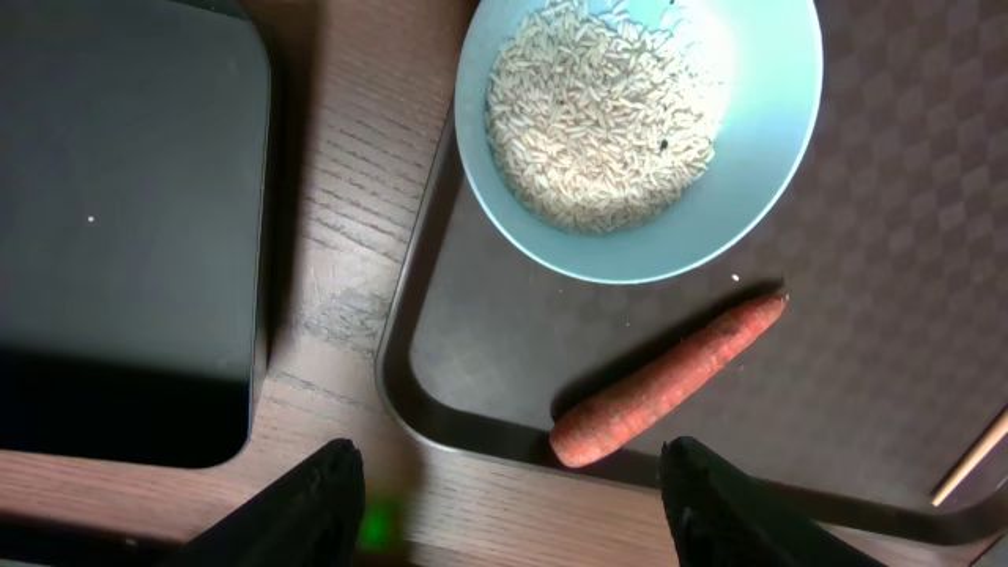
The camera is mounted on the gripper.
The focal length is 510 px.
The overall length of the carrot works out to 12.5 cm.
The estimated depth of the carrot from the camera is 24.2 cm.
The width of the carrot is 2.2 cm.
